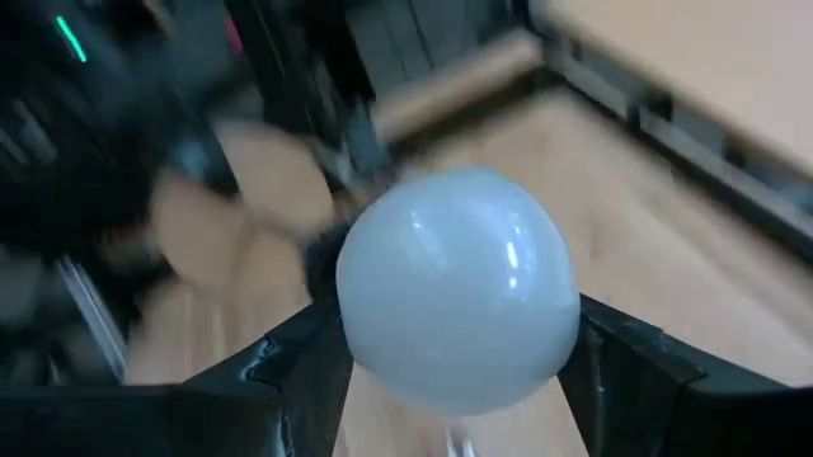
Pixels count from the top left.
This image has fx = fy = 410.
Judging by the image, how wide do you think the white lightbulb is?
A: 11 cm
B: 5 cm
B
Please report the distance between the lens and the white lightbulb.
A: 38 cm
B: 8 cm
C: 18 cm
B
